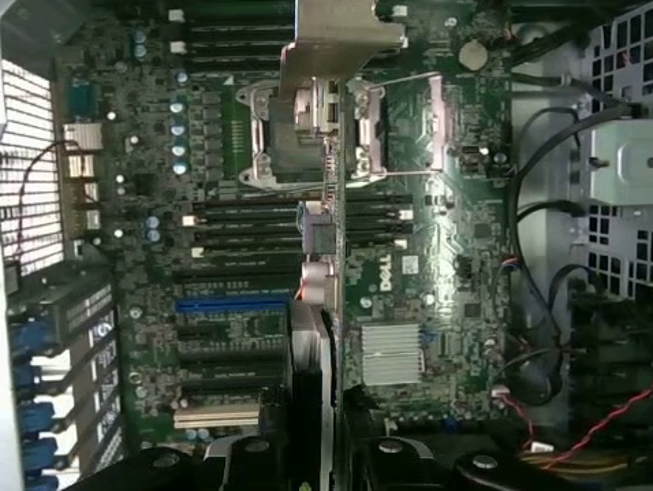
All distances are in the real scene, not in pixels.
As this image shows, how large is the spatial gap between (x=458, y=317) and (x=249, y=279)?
155mm

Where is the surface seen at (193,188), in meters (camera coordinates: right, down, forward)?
(-0.093, -0.040, 0.369)

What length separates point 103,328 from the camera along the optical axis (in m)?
0.34

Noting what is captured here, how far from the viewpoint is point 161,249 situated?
0.37 m

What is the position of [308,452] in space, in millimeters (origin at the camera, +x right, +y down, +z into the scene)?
(-5, 52, 136)

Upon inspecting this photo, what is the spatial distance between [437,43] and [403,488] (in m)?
0.34

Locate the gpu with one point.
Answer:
(321, 304)

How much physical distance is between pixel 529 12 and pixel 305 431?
0.37 meters

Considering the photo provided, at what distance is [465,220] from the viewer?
0.39 m

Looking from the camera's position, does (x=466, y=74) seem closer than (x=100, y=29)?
No

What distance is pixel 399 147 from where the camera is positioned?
0.38 metres

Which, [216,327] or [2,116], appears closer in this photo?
[2,116]

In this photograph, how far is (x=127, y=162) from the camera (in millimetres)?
362

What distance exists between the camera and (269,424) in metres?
0.12

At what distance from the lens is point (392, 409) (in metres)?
0.40

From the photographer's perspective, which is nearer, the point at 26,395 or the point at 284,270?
the point at 26,395

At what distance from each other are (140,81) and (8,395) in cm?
22.2

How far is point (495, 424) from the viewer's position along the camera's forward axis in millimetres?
406
